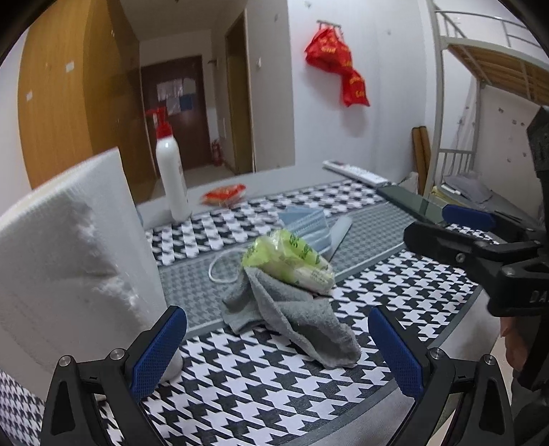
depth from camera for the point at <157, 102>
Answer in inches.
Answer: It's 112 in away.
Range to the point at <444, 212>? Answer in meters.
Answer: Maybe 0.17 m.
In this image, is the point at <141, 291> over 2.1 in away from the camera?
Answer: yep
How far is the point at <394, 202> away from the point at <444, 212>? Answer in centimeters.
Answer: Roughly 22 cm.
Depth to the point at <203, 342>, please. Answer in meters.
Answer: It's about 0.17 m away.
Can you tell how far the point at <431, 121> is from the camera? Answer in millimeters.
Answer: Somewhere near 1693 mm.
